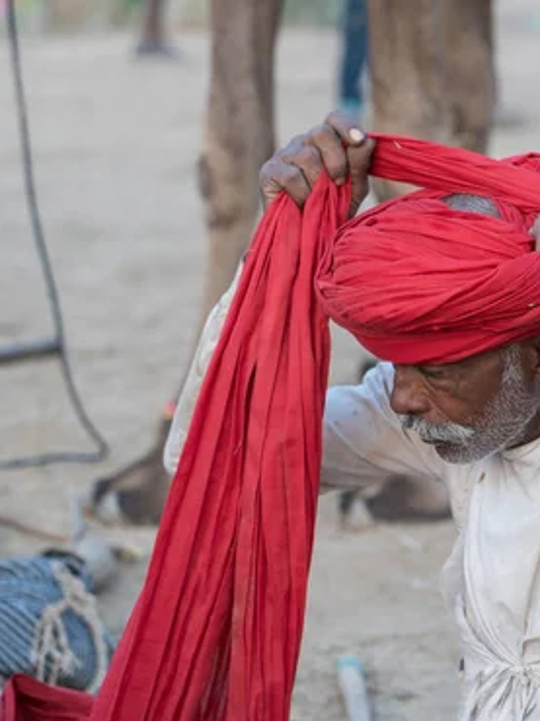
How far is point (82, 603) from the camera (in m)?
3.15
